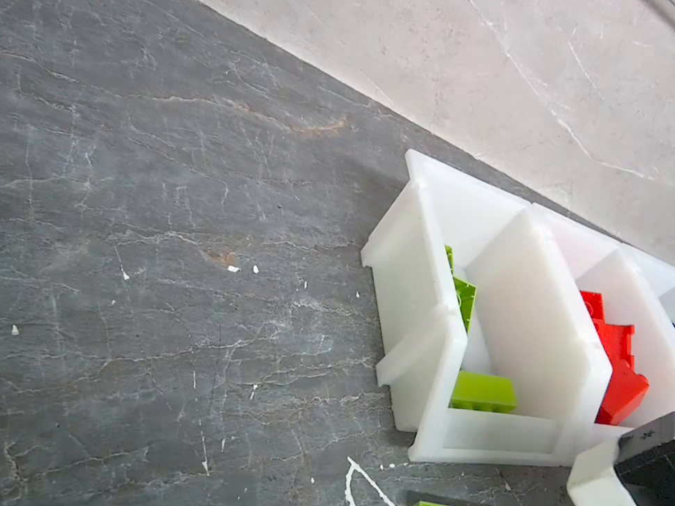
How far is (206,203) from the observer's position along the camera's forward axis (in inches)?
12.43

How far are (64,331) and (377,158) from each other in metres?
0.298

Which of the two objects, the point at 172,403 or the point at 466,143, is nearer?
the point at 172,403

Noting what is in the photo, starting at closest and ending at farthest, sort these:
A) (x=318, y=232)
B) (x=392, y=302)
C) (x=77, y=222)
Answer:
(x=77, y=222) < (x=392, y=302) < (x=318, y=232)

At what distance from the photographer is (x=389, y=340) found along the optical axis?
0.985 ft

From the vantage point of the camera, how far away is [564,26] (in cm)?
49.1

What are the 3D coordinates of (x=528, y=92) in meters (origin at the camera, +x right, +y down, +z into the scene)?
(0.227, -0.175, 0.539)

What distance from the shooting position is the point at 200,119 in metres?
0.363

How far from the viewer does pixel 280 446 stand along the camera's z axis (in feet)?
0.782

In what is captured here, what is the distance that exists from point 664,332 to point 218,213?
352 mm

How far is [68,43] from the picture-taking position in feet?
1.135

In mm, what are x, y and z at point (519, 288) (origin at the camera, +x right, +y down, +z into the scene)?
(138, 25, 336)

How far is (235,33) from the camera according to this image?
0.455m

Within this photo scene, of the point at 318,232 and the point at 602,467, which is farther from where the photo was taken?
the point at 318,232

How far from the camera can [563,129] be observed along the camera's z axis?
56.8 cm

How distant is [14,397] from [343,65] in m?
0.425

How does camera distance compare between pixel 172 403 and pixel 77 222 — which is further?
pixel 77 222

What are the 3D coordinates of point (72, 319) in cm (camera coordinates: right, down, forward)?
(-12.4, 3.1, 23.4)

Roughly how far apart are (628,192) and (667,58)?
17.9 cm

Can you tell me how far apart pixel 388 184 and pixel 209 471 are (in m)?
0.283

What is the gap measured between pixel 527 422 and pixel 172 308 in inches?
8.42

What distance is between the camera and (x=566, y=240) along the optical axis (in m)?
0.384

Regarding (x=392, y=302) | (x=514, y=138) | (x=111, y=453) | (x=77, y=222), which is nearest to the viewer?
(x=111, y=453)
